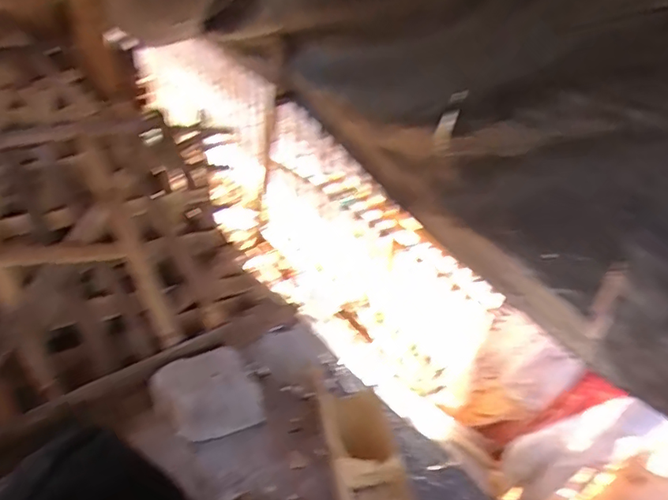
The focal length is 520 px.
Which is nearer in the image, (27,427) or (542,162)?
(27,427)

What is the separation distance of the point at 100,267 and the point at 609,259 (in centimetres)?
88.7

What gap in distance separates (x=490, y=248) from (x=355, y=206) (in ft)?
2.589

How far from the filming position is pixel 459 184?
125.8 cm

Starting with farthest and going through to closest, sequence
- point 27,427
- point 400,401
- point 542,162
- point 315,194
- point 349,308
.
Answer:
point 315,194, point 349,308, point 400,401, point 542,162, point 27,427

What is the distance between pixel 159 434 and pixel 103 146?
1.858ft

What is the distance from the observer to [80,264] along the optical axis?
0.816 metres

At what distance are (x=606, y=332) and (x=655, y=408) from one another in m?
0.179

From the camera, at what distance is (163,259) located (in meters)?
0.970

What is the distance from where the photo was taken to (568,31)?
87.7 cm

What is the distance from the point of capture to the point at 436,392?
5.187ft

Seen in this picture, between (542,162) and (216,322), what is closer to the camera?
(216,322)

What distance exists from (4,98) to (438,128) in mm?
930

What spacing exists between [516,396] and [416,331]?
645 mm

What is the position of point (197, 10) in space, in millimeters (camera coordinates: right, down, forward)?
(-568, -994, 2158)

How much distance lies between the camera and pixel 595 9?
84.2 centimetres

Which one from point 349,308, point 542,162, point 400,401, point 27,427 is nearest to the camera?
point 27,427

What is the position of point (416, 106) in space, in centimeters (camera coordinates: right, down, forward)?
(22.0, -38.4, 138.5)

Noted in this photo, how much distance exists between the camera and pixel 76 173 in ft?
2.977

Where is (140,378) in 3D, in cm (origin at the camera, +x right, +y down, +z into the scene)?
(-29.4, 19.6, 78.9)

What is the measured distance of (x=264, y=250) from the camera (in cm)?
241.0

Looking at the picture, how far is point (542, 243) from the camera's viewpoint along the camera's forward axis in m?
1.054
